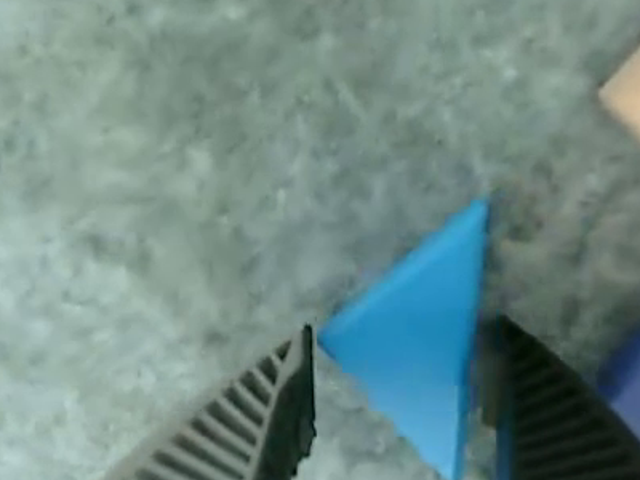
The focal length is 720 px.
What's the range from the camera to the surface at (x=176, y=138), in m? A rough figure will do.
0.12 m
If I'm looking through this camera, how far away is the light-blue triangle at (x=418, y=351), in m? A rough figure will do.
0.11 m
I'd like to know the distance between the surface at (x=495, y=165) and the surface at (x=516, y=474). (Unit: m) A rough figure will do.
0.05 m
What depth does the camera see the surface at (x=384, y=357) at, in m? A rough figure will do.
0.11 m
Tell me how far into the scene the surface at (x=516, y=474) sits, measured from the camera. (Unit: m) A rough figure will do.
0.09 m
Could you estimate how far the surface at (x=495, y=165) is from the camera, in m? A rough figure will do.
0.11 m
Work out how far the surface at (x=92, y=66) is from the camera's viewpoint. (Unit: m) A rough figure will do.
0.12 m
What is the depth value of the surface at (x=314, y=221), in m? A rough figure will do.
0.12 m
